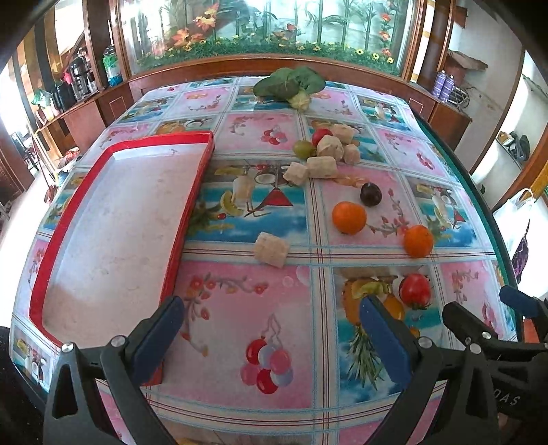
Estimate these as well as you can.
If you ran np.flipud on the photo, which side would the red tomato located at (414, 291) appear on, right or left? Right.
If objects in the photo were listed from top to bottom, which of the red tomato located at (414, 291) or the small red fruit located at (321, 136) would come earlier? The small red fruit.
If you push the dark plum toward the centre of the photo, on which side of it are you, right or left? Right.
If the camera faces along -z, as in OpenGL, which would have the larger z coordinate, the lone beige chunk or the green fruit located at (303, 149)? The lone beige chunk.
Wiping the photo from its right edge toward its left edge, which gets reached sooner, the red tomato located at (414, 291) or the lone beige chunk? The red tomato.
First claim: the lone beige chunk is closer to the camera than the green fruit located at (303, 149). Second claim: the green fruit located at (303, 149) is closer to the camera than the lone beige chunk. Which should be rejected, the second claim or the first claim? The second claim.
